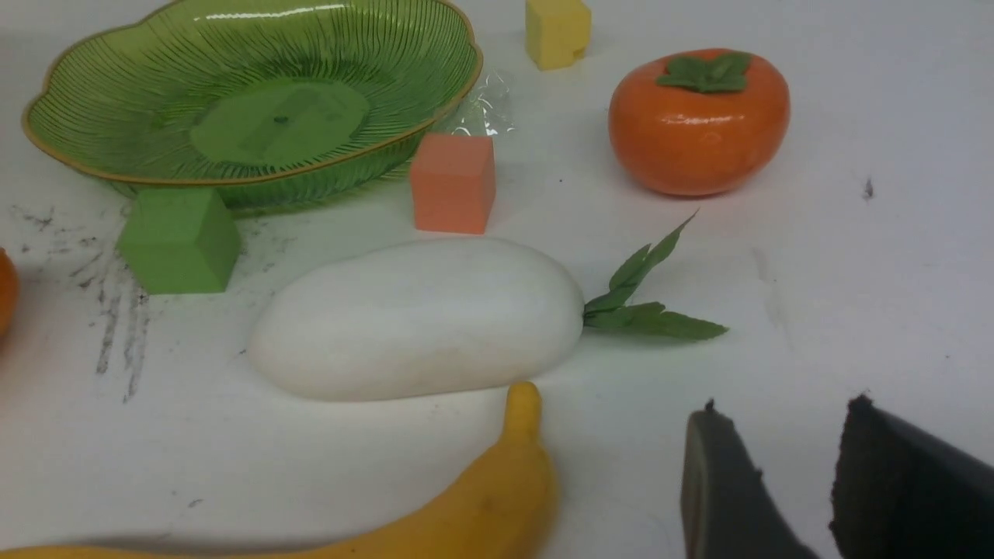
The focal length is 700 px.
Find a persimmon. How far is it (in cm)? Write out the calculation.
Position in the image: (700, 119)
Edge pixels: (609, 123), (788, 123)
Size in the image = 788 - 609 = 179 px
Real size ≈ 8.5 cm
Distance = focal length * real size / size in the image = 700 * 8.5 / 179 = 33.2 cm
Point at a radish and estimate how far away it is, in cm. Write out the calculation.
Position in the image: (419, 317)
Edge pixels: (475, 236), (492, 387)
Size in the image = sqrt((492 - 475)^2 + (387 - 236)^2) = 152 px
Real size ≈ 6.1 cm
Distance = focal length * real size / size in the image = 700 * 6.1 / 152 = 28.1 cm
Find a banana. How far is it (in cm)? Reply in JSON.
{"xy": [466, 512], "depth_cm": 21.8}
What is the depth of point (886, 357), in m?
0.290
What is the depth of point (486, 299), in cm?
26.2
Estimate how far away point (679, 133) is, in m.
0.328
